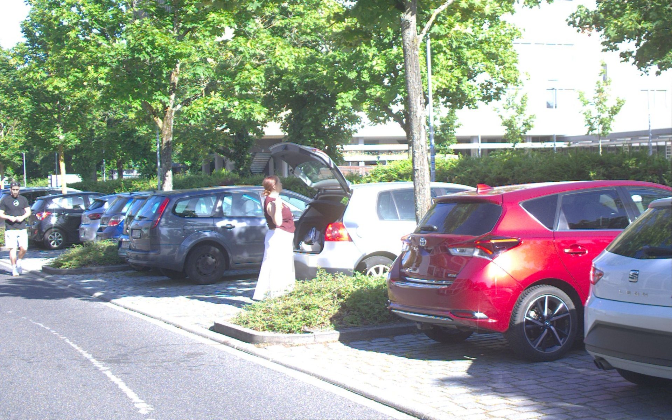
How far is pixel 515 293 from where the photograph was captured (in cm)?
965

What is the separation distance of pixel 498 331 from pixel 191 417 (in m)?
2.69

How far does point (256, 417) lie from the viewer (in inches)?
332

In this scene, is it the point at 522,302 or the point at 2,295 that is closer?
the point at 522,302

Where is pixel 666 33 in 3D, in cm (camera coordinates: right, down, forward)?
(523, -269, 1884)

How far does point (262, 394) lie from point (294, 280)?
17.0 ft

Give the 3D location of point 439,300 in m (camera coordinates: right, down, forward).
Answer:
(0.88, 0.78, 9.96)

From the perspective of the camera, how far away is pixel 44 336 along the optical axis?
13.2 meters

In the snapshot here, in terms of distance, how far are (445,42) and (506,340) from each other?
4.86 meters

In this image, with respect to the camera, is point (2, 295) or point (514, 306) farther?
point (2, 295)

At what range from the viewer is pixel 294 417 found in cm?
843

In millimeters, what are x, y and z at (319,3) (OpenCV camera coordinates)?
(-172, -2350, 14050)

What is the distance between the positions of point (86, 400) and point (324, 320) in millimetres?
3583

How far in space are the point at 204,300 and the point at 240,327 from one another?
13.3 ft

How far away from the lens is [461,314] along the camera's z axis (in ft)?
32.0

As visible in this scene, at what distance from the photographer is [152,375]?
10.3m

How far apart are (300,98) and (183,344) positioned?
29.3m

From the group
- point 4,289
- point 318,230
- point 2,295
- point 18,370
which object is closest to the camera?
point 18,370

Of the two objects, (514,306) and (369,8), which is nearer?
(514,306)

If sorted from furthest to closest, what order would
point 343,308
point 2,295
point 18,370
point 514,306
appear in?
point 2,295 > point 343,308 > point 18,370 > point 514,306

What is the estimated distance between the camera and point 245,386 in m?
9.66

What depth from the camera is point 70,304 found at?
1731 centimetres

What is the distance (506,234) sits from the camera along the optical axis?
987 cm
